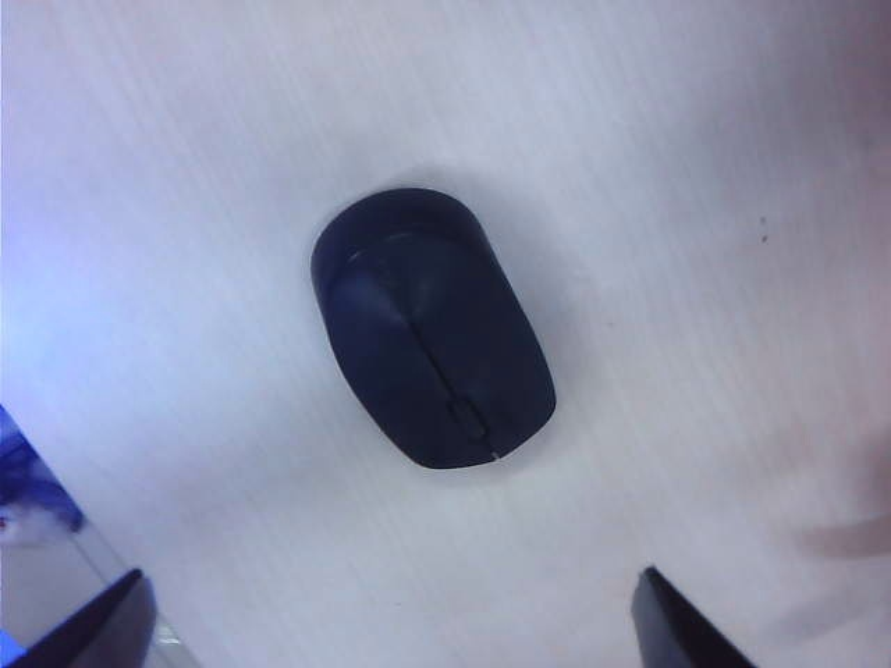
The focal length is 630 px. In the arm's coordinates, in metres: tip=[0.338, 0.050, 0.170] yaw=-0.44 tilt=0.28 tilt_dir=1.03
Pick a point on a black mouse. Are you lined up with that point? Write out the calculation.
Black mouse: pixel (437, 351)
Going straight down, the gripper lands at: (421, 361)
Offset right in the picture ~ 0.005 m
Offset up in the picture ~ 0.003 m
Picture right, in the arm's axes = (cos(yaw), sin(yaw)) = (cos(-0.44), sin(-0.44)) = (0.905, -0.426)
Picture up, in the arm's axes = (-sin(yaw), cos(yaw)) = (0.426, 0.905)
Move = offset right * picture right + offset up * picture up = 0.005 * (0.905, -0.426) + 0.003 * (0.426, 0.905) = (0.006, 0.001) m
New position = tip + move = (0.338, 0.050) + (0.006, 0.001) = (0.344, 0.051) m
Distance to move = sqrt(0.006**2 + 0.001**2) = 0.006 m
Lined up (within 0.02 m)? 0.006 < 0.02, so yes
